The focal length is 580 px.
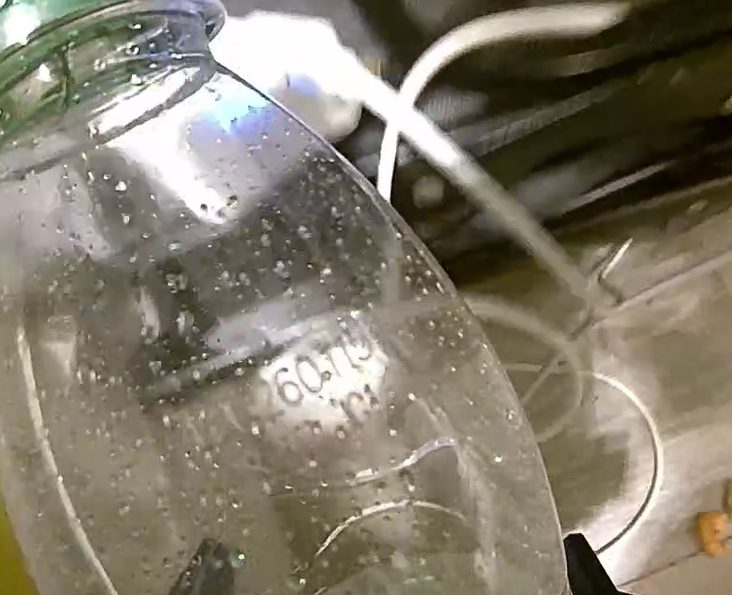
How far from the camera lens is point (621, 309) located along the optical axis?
9.54 inches

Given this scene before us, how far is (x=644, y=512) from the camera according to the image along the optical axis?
21.2 centimetres

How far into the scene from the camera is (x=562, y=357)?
0.798 ft

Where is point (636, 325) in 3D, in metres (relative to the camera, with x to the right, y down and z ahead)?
(0.119, 0.009, 0.238)

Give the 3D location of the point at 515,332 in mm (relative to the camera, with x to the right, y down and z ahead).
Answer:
(66, 14, 251)

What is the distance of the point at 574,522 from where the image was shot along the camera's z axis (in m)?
0.219

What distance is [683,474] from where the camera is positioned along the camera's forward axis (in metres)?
0.212

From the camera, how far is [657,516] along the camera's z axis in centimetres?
21.0

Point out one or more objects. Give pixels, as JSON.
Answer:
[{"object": "clear bottle", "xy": [256, 392]}]

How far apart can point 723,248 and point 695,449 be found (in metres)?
0.096

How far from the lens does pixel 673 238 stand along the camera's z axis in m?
0.245

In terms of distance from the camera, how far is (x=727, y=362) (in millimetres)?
221
